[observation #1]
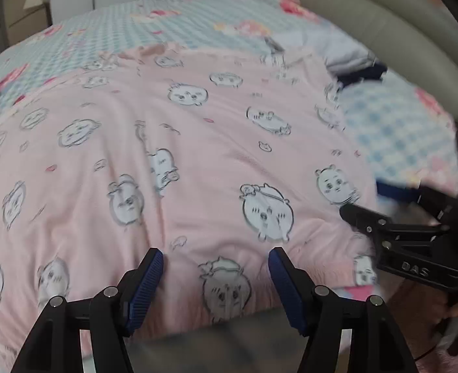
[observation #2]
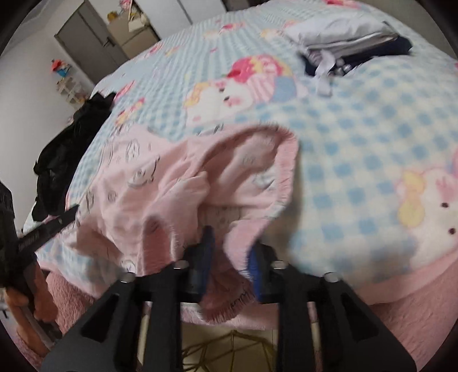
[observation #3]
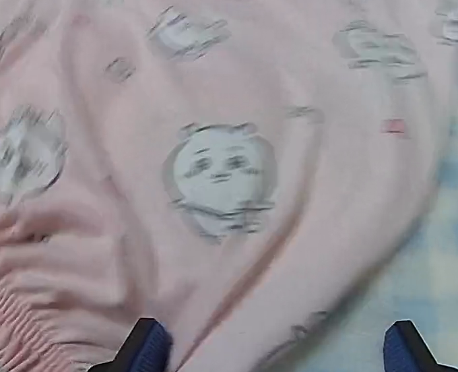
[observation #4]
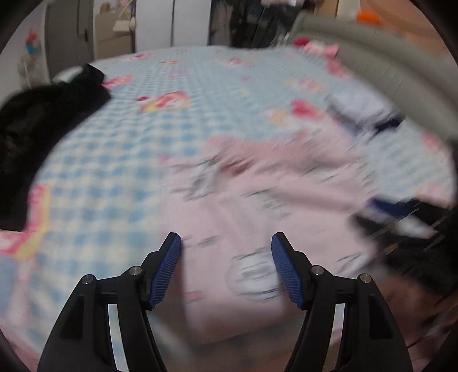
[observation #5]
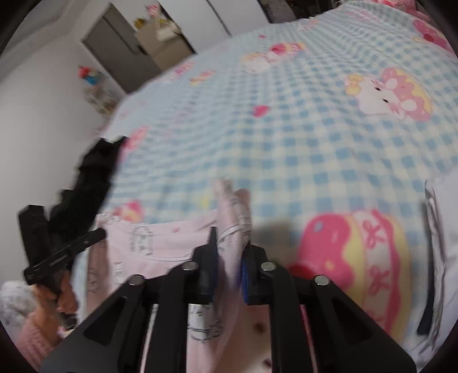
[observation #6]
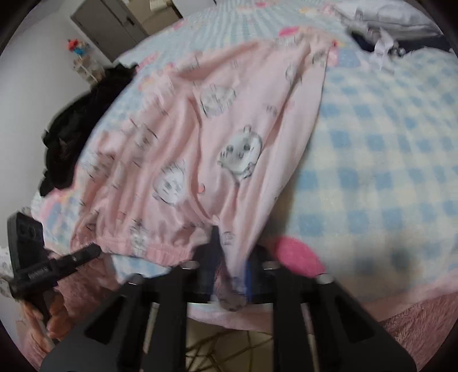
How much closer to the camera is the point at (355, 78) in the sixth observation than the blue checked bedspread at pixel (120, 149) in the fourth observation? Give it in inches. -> 3.1 inches.
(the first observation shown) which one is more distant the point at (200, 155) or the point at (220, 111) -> The point at (220, 111).
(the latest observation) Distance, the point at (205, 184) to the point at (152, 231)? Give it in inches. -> Approximately 2.5 inches.
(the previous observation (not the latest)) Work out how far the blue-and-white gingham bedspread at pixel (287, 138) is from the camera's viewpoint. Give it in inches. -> Approximately 8.3 inches.
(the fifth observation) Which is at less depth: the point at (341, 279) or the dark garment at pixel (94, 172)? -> The point at (341, 279).
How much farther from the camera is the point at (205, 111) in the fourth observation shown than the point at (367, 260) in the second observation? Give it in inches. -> 7.1 inches.
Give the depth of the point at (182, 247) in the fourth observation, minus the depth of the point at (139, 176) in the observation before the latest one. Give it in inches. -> -8.9 inches.
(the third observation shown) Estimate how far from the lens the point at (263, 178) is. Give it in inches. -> Approximately 5.4 inches.
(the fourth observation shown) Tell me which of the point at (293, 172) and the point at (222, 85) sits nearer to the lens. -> The point at (293, 172).
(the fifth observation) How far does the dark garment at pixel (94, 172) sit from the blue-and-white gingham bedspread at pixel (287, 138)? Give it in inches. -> Approximately 18.9 inches.
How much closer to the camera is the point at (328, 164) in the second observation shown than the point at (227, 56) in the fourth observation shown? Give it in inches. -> 23.3 inches.
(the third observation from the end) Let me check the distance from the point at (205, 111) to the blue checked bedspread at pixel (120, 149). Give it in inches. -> Approximately 6.1 inches.
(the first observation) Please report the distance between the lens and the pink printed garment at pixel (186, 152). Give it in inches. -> Approximately 5.9 inches.
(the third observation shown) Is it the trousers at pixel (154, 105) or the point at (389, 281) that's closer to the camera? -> The point at (389, 281).
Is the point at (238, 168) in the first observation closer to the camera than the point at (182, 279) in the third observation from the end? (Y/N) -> N.
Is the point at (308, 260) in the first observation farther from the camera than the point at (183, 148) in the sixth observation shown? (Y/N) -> N.
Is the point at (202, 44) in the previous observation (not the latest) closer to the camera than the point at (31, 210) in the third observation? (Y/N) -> N.
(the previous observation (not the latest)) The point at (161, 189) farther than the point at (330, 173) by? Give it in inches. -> Approximately 4.8 inches.
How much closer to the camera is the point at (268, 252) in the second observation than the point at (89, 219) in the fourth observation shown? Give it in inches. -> 1.2 inches.
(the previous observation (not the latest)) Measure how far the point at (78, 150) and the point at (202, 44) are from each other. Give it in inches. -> Approximately 76.2 inches.
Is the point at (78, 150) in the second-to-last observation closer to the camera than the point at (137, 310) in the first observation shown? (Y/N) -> N.
